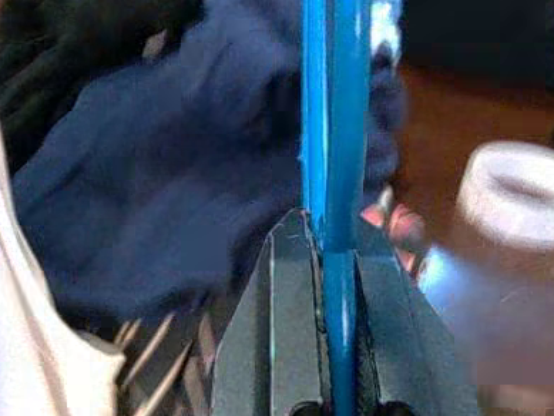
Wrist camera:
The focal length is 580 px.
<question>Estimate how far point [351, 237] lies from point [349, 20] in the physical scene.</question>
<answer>28 mm</answer>
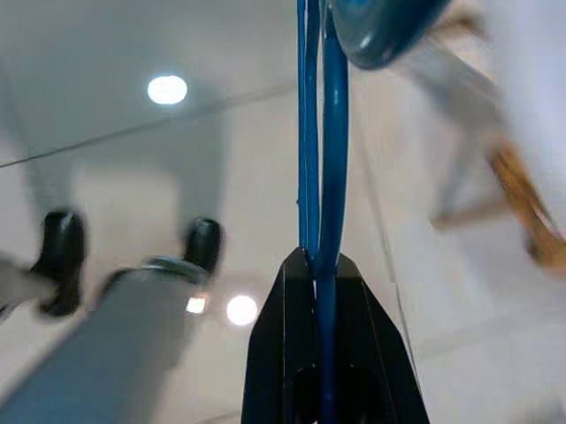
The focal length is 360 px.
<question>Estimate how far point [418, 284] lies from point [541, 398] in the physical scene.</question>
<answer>440 mm</answer>
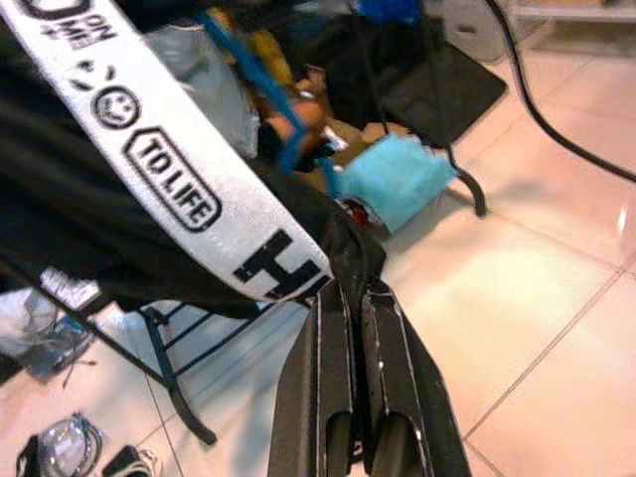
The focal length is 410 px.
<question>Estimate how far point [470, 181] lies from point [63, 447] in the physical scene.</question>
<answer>1309 mm</answer>
